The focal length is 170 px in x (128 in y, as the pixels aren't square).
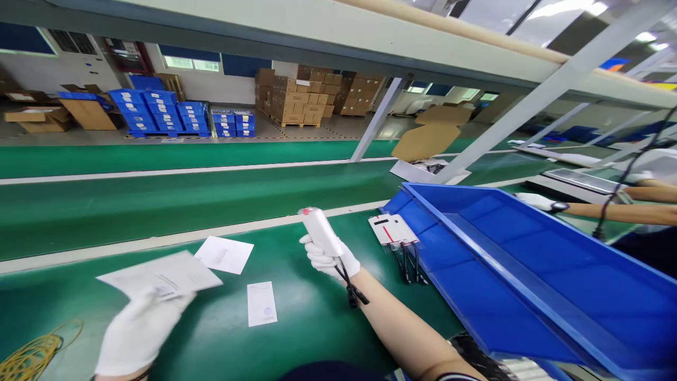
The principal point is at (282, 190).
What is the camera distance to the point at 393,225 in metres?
0.513

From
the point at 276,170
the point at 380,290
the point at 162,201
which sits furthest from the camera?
the point at 276,170

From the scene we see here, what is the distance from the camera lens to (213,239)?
0.460m

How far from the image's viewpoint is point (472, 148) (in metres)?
0.521

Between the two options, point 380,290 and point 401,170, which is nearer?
point 380,290

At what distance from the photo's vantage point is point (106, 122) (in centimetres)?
245.6

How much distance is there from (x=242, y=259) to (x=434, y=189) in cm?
65.6

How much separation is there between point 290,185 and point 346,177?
0.359 metres

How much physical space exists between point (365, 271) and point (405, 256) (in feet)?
0.677

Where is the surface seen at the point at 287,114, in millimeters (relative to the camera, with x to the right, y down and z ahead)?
(112, -2123, 3506)

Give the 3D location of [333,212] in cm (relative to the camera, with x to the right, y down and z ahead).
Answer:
(18.9, 11.3, 61.7)

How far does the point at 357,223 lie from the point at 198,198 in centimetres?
57.7

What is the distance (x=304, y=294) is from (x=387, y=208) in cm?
45.0

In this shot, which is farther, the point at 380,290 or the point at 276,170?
the point at 276,170

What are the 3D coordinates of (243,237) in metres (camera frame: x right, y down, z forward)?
(-0.111, 0.182, 0.475)

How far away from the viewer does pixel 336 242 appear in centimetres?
31.1

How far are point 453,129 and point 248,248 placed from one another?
1202 millimetres

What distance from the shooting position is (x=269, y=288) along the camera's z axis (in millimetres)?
370

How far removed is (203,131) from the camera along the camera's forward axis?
2885 millimetres

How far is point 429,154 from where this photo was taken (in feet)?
2.918

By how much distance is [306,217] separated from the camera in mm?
351

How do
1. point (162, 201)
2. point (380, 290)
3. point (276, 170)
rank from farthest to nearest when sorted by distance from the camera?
point (276, 170) → point (162, 201) → point (380, 290)
